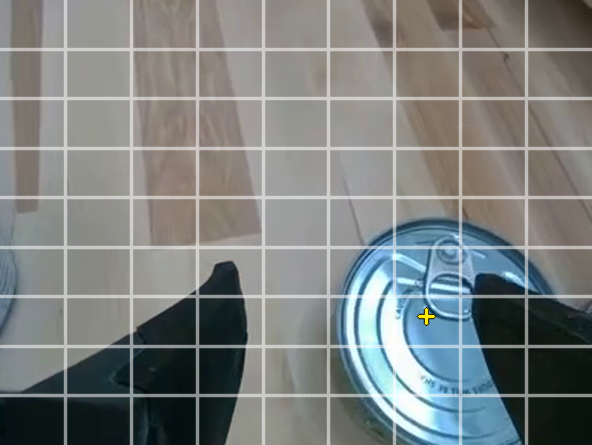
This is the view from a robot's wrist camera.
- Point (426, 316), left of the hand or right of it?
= right
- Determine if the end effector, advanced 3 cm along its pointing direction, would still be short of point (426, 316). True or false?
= true
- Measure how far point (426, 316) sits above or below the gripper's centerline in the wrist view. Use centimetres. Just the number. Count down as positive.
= 4.0
